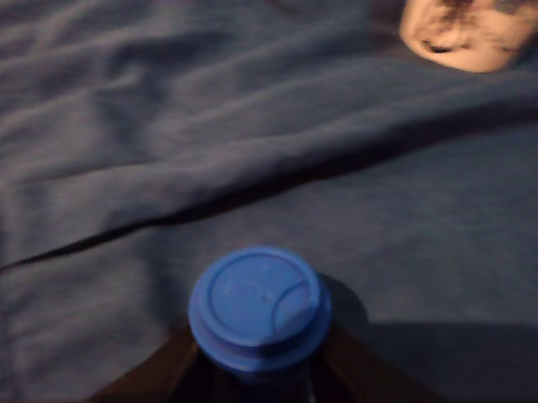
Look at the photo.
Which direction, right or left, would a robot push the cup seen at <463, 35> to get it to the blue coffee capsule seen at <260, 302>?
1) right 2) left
2
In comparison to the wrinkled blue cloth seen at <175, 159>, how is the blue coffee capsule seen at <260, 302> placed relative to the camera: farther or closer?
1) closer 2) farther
1
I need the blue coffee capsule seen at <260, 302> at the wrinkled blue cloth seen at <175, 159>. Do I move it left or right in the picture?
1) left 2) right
1
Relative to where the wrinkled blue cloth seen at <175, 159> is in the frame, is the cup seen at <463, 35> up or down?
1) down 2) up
2
